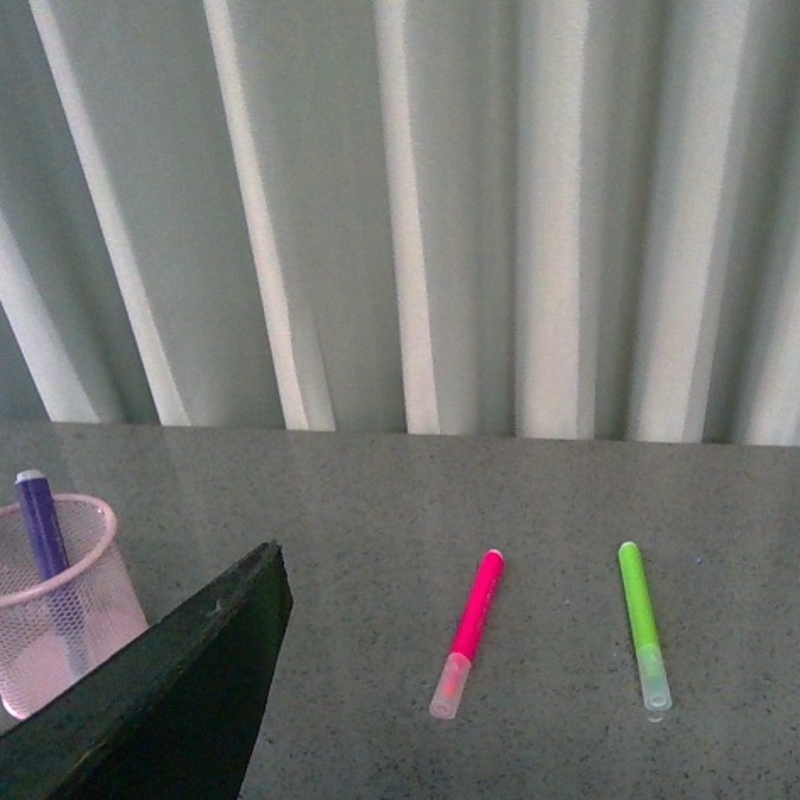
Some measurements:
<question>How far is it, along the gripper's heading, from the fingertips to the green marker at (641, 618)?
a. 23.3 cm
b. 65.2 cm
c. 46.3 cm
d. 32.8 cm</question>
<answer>a</answer>
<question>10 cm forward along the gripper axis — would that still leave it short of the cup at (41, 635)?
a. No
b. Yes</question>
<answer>b</answer>
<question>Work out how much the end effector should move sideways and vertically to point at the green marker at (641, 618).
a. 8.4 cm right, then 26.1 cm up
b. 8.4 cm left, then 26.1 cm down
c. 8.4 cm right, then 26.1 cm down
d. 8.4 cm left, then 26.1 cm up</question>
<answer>c</answer>
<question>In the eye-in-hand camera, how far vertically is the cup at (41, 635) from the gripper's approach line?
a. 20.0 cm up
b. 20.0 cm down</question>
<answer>b</answer>
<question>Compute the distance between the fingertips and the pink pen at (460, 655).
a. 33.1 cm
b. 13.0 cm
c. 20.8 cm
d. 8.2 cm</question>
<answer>a</answer>
